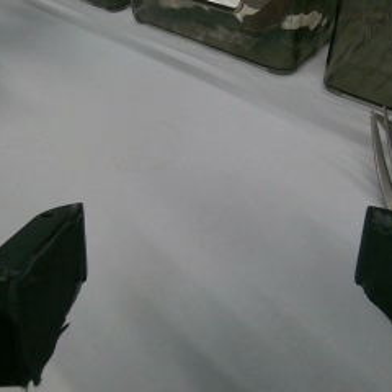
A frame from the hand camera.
the point at (114, 209) or the point at (59, 277) nearer camera	point at (59, 277)
the point at (353, 59) z distance from camera (centimetres)	18.2
viewer distance to the point at (340, 265) (centimetres)	13.7
the point at (391, 343) depth estimate (centimetres)	11.8
the point at (206, 183) depth (from camera) (centimetres)	17.0
camera depth of the point at (15, 125) (centimetres)	21.6
point-to-point distance the point at (391, 343)–the point at (114, 209) (centimetres)	12.0
